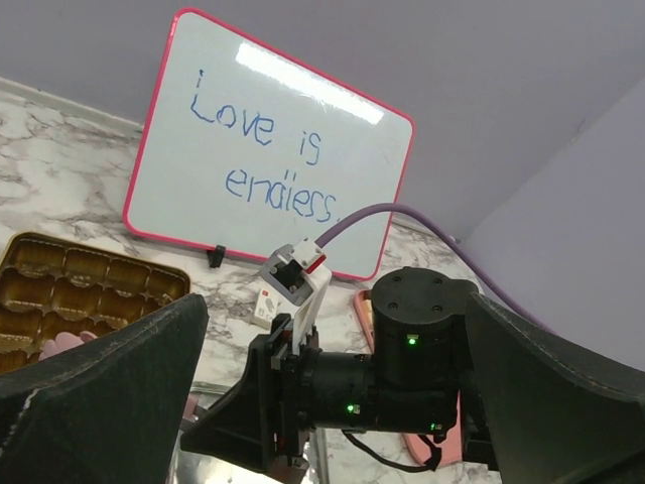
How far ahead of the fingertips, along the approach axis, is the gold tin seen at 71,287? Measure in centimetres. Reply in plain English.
In the gripper's forward direction, the gap from the tips to the gold tin seen at 71,287 measures 17.5 cm.
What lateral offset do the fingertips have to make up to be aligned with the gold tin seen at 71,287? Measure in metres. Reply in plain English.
Measured sideways from the fingers, the position of the gold tin seen at 71,287 is 0.284 m left.
